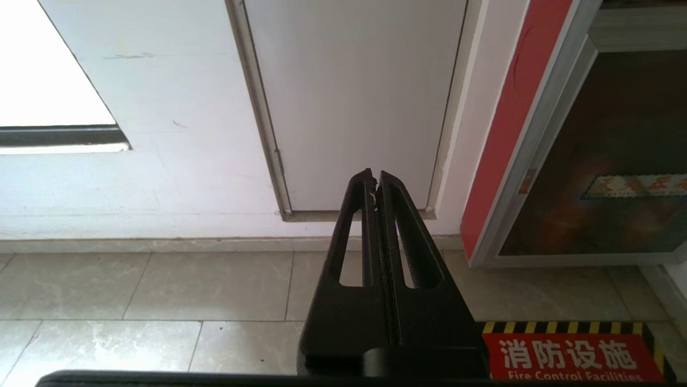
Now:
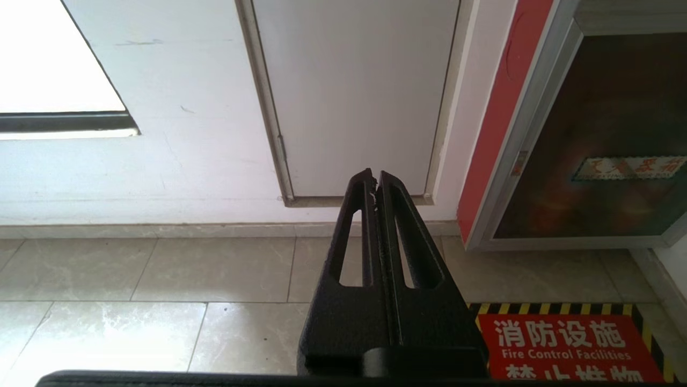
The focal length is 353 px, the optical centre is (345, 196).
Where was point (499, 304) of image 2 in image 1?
[504, 323]
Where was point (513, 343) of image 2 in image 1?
[519, 364]
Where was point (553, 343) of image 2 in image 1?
[561, 364]
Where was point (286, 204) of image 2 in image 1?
[284, 218]
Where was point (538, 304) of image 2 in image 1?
[544, 323]
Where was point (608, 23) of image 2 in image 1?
[625, 39]
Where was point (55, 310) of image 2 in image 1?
[43, 329]
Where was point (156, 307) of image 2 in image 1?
[150, 326]
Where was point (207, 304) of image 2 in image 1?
[202, 323]
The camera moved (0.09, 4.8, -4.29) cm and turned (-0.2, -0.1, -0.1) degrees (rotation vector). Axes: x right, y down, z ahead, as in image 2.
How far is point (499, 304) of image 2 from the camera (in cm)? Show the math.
Match in image 1: (504, 323)
Lens distortion: small
With the camera's turn undone = (504, 323) rotated by (0.2, 0.1, 0.1) degrees = (504, 322)
Disparity in y = 322 − 304 = 18 px
Pixels from centre = 322 − 196 = 126 px
Depth = (focal length × move down − pixels from centre × move ahead) ÷ disparity = (353 × 4.8 − 126 × (-4.29)) ÷ 18 = (1694.4 − (-540.54)) ÷ 18 = 2234.94 ÷ 18 = 124.2 cm
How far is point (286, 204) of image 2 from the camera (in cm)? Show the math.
Match in image 1: (284, 218)
Lens distortion: small
With the camera's turn undone = (284, 218) rotated by (0.2, 0.1, 0.1) degrees = (285, 217)
Disparity in y = 217 − 204 = 13 px
Pixels from centre = 217 − 196 = 21 px
Depth = (focal length × move down − pixels from centre × move ahead) ÷ disparity = (353 × 4.8 − 21 × (-4.29)) ÷ 13 = (1694.4 − (-90.09)) ÷ 13 = 1784.49 ÷ 13 = 137.3 cm
